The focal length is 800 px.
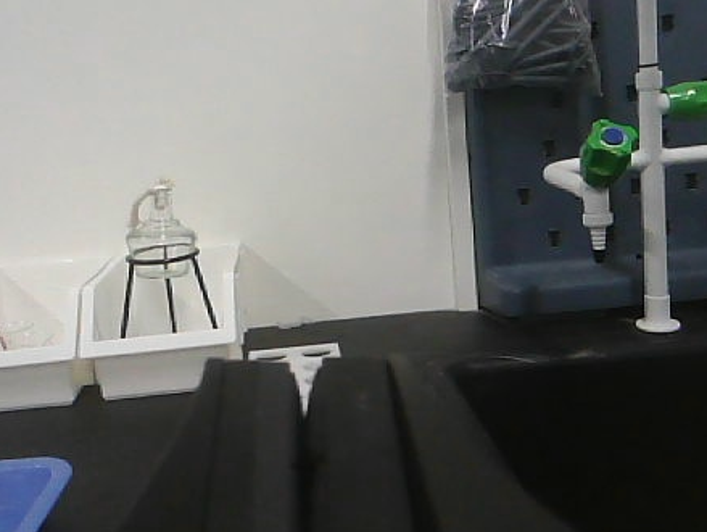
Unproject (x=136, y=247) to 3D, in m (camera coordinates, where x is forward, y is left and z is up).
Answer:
(0.855, 0.235, 0.020)

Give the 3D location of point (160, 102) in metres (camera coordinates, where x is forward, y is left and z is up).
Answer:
(0.959, 0.236, 0.200)

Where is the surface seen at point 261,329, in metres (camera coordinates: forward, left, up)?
(1.018, 0.116, -0.081)

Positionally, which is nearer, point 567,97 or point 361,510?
point 361,510

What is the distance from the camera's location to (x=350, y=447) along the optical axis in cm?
9.4

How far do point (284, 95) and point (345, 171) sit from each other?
0.122m

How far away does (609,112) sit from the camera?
0.979 m

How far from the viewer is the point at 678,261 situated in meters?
0.994

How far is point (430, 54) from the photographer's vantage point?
0.976 m

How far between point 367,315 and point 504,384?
25.1 centimetres

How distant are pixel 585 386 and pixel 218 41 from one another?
570mm

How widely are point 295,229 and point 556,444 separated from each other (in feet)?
1.284

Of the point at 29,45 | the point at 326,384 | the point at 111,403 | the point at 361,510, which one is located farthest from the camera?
the point at 29,45

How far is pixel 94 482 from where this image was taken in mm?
642

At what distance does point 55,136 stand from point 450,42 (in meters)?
0.488

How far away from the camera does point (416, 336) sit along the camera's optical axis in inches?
37.31

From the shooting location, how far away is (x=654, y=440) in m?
0.859

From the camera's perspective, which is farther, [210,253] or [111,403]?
[210,253]

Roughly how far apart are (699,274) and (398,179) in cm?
36.1

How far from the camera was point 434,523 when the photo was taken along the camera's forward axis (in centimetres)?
7.8

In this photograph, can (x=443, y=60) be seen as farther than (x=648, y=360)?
Yes

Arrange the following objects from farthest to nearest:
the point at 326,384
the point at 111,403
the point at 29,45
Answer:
the point at 29,45
the point at 111,403
the point at 326,384

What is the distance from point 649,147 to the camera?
2.803 ft
